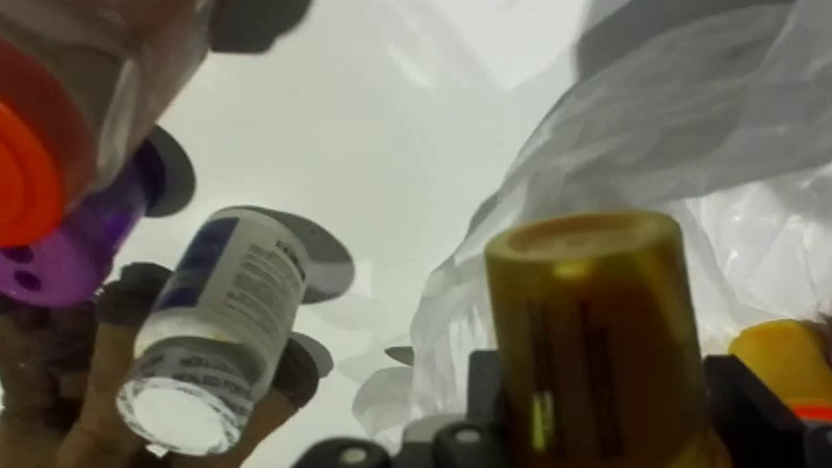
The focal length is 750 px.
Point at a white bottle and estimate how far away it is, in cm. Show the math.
Pixel: (217, 328)
Endpoints: (161, 446), (274, 220)
Apparent span = √((274 - 161)² + (446 - 220)²) = 253 px
Actual span ≈ 9.0 cm
Distance = focal length × actual span / apparent span = 750 × 9.0 / 253 = 26.7 cm
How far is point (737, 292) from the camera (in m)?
0.286
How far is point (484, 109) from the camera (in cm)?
24.9
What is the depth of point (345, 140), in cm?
26.3
